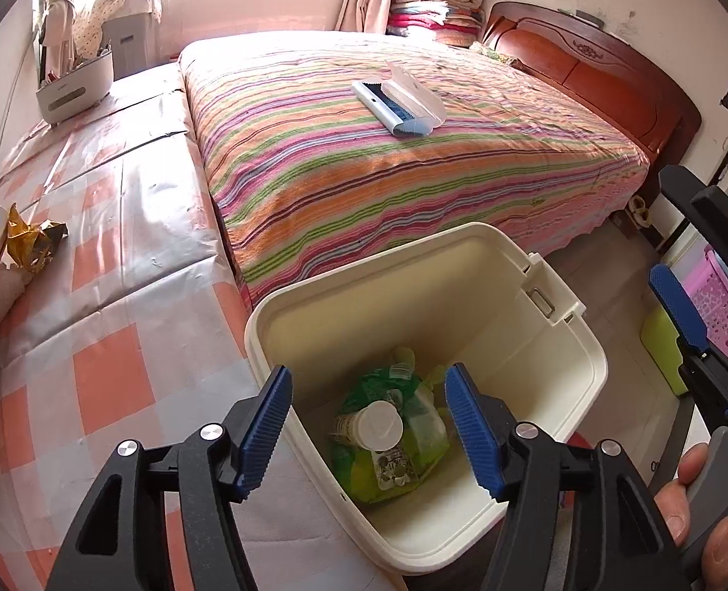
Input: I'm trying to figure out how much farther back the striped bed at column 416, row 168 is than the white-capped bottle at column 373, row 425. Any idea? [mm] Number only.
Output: 106
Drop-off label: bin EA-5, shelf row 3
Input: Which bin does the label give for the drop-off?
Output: The label gives bin EA-5.
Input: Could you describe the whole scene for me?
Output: A gripper with dark blue pads is held over an open cream bin that has a white-lidded container and green plastic inside. To the left is a surface with a red-and-white checked cover, and behind the bin is a bed with a colorful striped cover and a carved wooden headboard. Folded fabrics are stacked near the far end of the bed.
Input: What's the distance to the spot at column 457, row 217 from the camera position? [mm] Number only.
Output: 386
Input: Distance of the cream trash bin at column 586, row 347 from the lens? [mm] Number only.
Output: 194
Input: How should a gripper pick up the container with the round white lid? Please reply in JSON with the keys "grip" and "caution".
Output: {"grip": "close gently around the sides of the lid", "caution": "lift slowly so the plastic around it does not snag"}
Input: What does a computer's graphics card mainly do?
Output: It mainly renders the images and video that are shown on the screen.
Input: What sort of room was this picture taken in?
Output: It was taken in a bedroom.
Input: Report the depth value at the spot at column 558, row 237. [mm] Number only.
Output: 737
